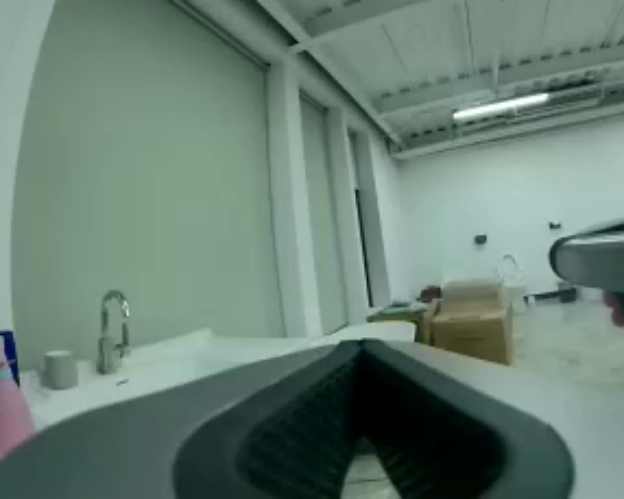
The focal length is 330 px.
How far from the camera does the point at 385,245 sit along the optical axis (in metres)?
3.79

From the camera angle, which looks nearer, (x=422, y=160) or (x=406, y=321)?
(x=406, y=321)

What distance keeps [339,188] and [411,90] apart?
63.30 inches

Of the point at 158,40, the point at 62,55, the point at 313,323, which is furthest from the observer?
the point at 313,323

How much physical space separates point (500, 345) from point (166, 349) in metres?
2.17

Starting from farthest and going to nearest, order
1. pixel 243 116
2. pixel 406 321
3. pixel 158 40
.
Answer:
pixel 406 321
pixel 243 116
pixel 158 40

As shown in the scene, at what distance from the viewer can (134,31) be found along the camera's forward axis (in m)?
1.26

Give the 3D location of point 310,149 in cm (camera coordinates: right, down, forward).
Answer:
(-2.0, -89.2, 285.5)

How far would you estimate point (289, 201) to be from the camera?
2219 mm

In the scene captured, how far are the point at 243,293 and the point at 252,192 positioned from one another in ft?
2.05

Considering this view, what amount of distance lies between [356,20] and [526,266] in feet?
12.93

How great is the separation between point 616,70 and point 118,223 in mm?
5275

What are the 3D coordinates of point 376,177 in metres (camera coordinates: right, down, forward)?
(0.779, -0.862, 3.872)

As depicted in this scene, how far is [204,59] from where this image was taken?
5.607 feet

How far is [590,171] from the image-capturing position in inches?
141.73

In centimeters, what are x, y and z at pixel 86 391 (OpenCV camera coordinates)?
(-61.9, 41.2, 83.4)

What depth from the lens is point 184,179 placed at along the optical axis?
157.9cm

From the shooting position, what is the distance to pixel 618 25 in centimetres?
190.5

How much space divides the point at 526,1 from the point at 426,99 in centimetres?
164.2

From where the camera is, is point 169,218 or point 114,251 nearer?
point 114,251

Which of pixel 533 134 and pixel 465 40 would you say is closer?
pixel 465 40

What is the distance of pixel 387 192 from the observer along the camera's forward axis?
4257 mm

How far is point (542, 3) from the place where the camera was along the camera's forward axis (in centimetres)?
181.7
